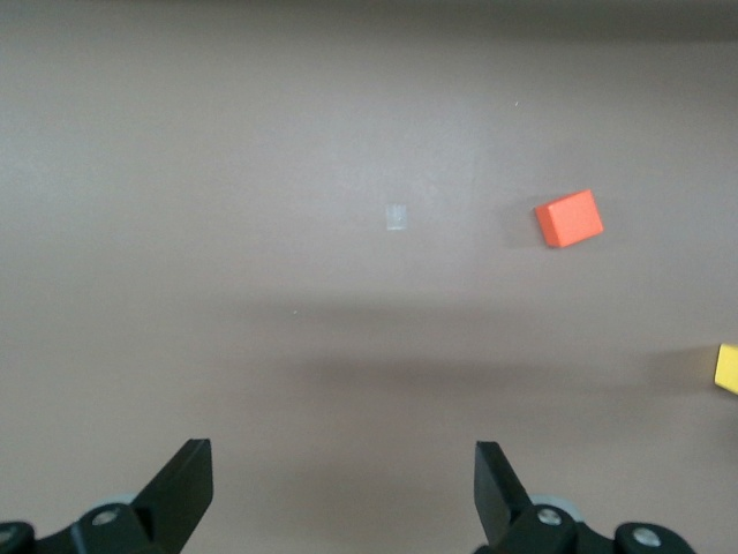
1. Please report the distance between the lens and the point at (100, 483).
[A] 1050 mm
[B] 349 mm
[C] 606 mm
C
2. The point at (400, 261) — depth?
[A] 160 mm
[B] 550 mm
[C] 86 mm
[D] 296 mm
B
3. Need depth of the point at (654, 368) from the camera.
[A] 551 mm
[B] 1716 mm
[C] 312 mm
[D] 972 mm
A
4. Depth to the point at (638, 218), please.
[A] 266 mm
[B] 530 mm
B
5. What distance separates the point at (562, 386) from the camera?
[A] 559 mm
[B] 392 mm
A
